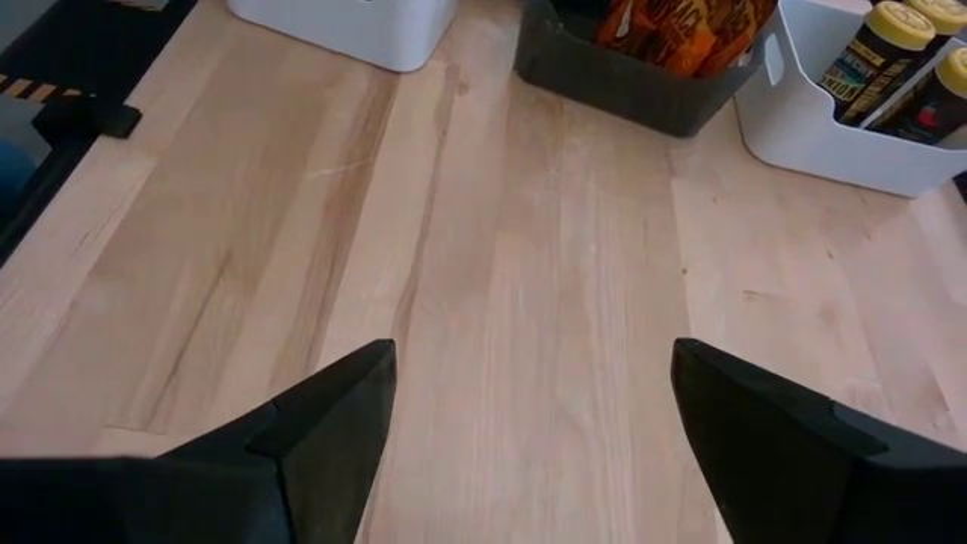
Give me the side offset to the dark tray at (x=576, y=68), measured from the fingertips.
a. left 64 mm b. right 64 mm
b
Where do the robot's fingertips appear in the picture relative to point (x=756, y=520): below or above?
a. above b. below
a
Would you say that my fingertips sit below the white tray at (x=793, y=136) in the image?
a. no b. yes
b
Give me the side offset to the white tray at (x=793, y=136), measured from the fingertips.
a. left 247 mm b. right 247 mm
b
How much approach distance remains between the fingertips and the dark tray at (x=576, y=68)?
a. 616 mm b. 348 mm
b
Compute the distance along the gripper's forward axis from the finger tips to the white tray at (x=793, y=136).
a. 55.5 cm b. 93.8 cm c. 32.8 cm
c
